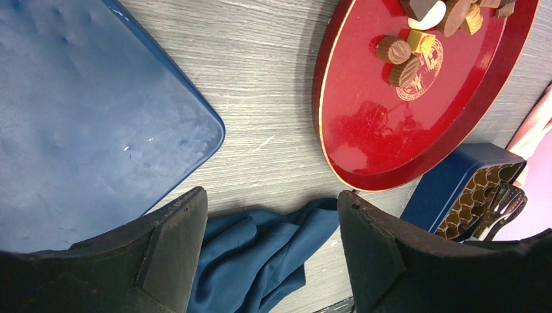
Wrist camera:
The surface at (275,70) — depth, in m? 0.237 m
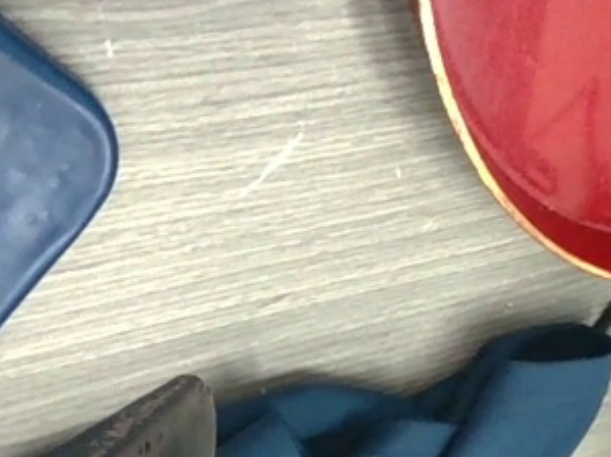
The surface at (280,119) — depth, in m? 0.257 m
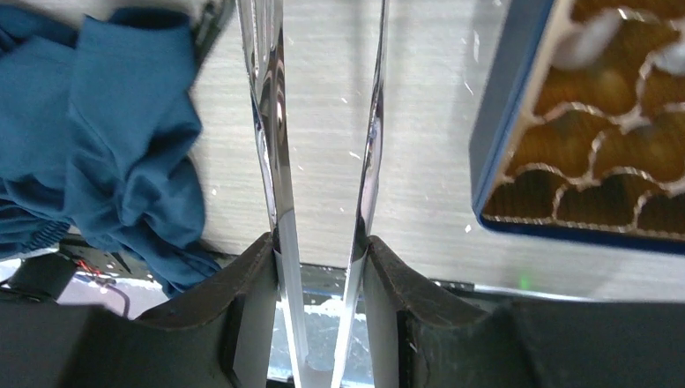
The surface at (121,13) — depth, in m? 0.221 m
